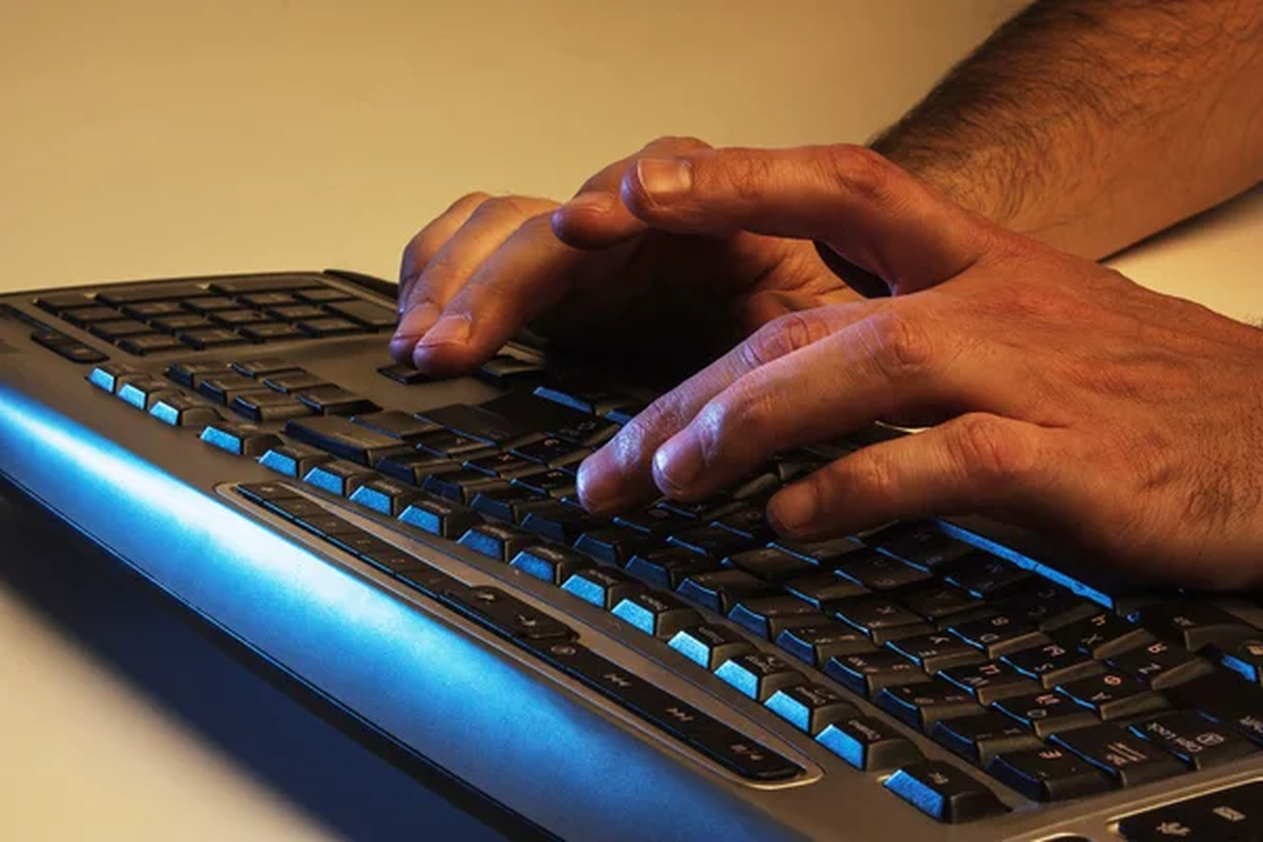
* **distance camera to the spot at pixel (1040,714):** 59.5 cm
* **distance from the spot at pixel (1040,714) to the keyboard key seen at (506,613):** 13.6 cm
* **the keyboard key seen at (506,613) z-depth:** 64.3 cm
